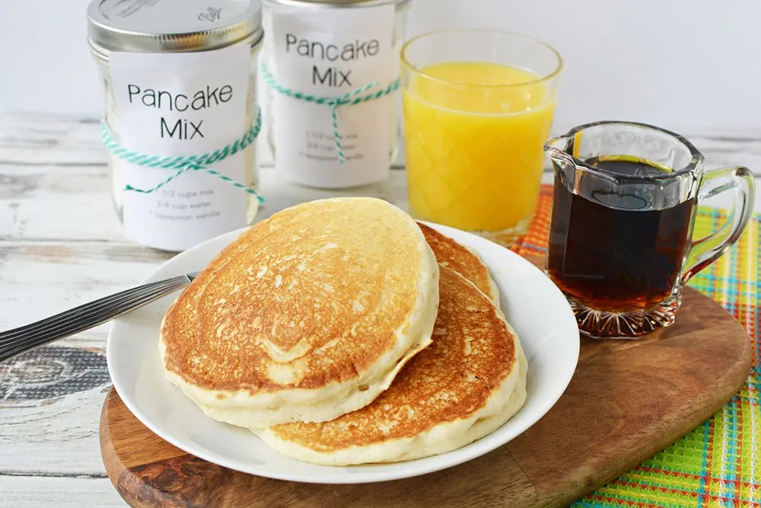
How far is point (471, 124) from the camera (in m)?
0.71
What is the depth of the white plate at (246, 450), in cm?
55.0
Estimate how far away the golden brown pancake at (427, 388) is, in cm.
52.5
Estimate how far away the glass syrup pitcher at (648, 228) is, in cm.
61.6
